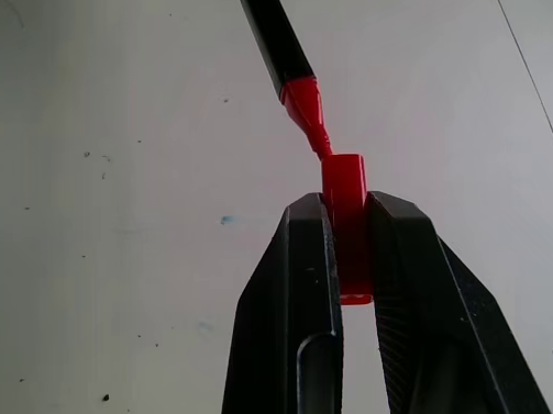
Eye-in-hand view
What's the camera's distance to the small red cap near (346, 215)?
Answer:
9.4 centimetres.
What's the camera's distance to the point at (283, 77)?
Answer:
11.0 centimetres.
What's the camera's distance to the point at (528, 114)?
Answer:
24.3 centimetres.
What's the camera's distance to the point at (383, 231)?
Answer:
8.1 centimetres.
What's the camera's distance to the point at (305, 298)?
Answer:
6.3 centimetres.
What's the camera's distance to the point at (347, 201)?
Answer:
9.6 centimetres.
